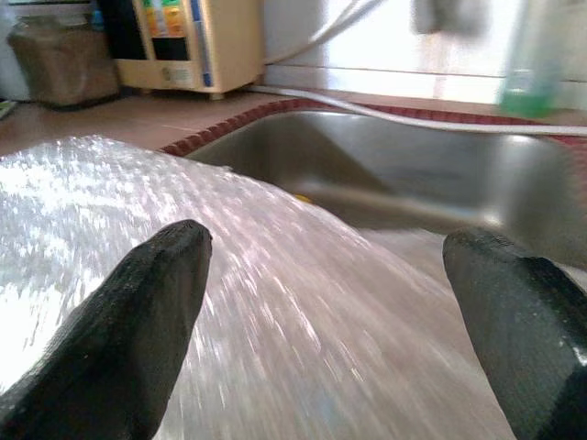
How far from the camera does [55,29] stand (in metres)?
0.531

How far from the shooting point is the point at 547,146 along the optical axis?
0.417 m

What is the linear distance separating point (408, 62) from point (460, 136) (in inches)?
6.30

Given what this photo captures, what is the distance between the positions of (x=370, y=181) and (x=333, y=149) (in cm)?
7.7

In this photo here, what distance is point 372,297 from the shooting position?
144 millimetres

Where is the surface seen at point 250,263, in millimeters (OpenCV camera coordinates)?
(-18, 24, 171)

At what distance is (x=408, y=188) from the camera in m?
0.553

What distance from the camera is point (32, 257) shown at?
0.196 m

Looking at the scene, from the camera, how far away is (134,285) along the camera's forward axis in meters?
0.066

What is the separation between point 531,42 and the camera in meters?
0.429

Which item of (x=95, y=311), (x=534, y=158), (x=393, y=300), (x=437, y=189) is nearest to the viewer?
(x=95, y=311)

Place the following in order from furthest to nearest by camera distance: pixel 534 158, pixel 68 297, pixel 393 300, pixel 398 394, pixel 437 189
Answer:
pixel 437 189, pixel 534 158, pixel 68 297, pixel 393 300, pixel 398 394

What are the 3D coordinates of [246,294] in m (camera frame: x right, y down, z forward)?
(-0.019, 0.035, 0.154)

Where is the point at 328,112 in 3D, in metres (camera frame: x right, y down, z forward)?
(0.060, -0.155, 0.562)

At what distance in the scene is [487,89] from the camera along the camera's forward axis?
0.524 meters

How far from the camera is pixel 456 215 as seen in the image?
523mm

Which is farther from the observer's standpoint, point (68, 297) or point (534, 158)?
point (534, 158)

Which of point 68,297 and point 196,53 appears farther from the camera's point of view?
point 196,53

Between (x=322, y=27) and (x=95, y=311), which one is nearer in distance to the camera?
(x=95, y=311)

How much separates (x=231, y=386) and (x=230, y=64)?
0.525 meters

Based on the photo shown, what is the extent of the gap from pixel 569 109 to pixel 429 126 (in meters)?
0.190

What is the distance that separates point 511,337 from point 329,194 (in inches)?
21.10

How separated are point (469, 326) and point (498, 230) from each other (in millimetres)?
463
